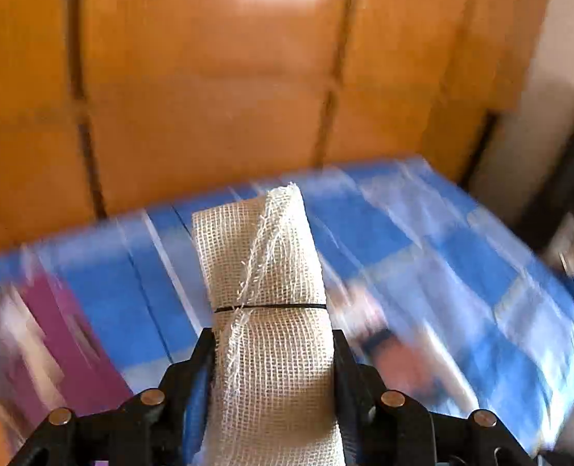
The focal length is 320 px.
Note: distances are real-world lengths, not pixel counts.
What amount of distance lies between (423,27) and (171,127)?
536 millimetres

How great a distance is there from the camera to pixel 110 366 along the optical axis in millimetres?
232

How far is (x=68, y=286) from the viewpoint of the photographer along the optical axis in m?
0.283

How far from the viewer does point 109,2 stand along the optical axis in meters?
0.233

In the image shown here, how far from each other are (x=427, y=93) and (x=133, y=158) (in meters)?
0.656

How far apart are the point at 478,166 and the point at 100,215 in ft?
4.049

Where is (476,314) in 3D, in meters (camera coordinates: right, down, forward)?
(0.260, 0.106, 0.369)

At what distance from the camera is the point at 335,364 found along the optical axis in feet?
0.329

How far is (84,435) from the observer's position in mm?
57

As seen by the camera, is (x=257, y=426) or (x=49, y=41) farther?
(x=49, y=41)

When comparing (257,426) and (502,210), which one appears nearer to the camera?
(257,426)

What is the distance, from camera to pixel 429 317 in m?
0.352

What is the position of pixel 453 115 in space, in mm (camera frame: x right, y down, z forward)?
(486, -348, 791)

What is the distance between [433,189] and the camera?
2.046ft

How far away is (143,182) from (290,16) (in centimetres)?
31.3

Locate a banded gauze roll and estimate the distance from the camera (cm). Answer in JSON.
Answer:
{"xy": [269, 332], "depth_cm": 11.0}

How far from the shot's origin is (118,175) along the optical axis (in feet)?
1.240

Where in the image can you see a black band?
(272, 306)

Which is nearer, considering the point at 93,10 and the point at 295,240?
the point at 295,240
